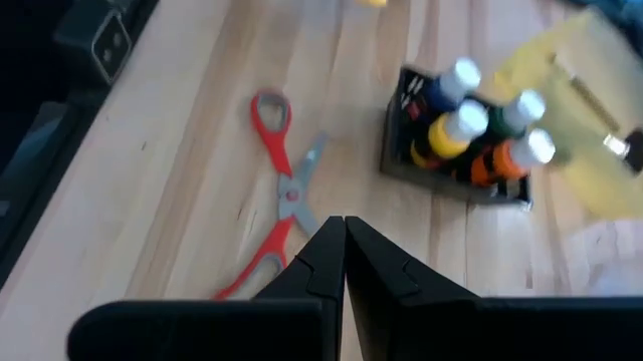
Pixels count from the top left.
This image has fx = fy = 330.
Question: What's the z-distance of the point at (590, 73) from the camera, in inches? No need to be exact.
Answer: That's 20 in.

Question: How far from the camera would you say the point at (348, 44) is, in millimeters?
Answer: It's about 378 mm away.

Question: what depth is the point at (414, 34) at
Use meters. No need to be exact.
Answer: It's about 0.42 m away.

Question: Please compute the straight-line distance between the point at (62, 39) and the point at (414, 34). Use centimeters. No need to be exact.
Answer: Around 37 cm, point to point.

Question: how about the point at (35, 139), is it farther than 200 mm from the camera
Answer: yes

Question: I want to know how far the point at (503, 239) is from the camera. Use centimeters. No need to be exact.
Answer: The depth is 35 cm.

